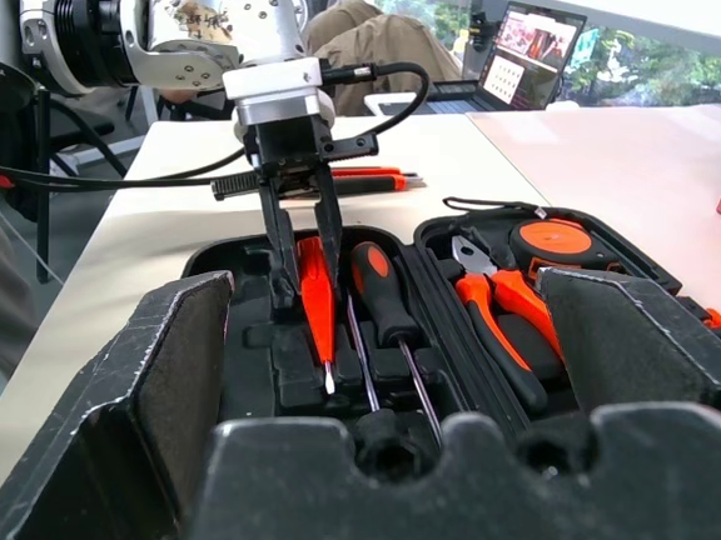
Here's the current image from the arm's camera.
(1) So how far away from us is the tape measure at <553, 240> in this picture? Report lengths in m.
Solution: 0.329 metres
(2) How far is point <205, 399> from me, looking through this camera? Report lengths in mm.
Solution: 79 millimetres
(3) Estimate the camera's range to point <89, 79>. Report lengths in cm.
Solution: 30.5 centimetres
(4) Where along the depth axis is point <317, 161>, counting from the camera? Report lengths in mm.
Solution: 283 millimetres
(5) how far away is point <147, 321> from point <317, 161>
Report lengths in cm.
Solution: 22.4 centimetres
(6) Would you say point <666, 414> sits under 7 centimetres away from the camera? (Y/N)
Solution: Y
